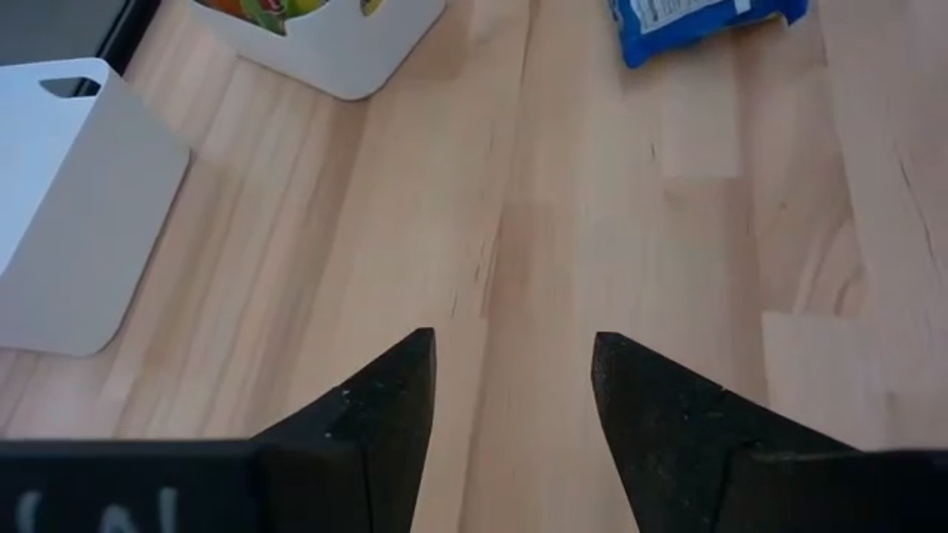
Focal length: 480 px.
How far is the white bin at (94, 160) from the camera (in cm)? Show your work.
Actual size: about 20.0 cm
Edge pixels: (94, 59), (94, 351)
Apparent size = 351 - 59 = 292 px
Depth = focal length * actual size / apparent size = 480 * 20.0 / 292 = 32.9 cm
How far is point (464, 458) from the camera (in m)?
0.245
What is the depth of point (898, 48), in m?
0.278
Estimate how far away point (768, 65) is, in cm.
29.3
